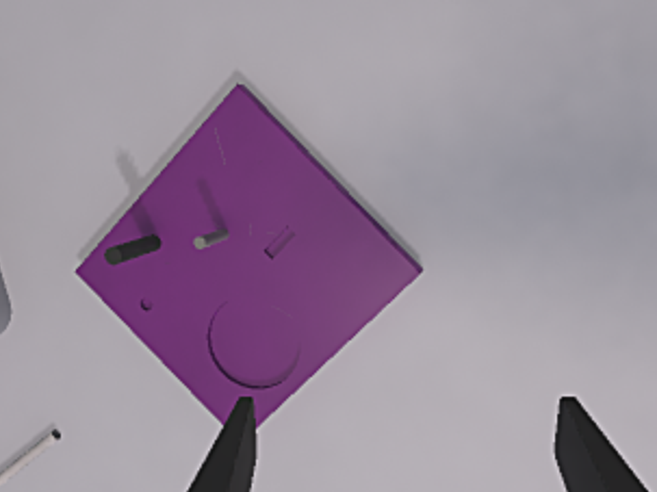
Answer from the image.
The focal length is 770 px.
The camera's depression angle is 73°.
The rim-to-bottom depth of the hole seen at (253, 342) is 0.004 m.
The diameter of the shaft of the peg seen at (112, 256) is 0.008 m.
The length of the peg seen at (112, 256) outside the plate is 0.038 m.
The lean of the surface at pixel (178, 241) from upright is 90°.
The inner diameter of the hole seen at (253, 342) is 0.046 m.
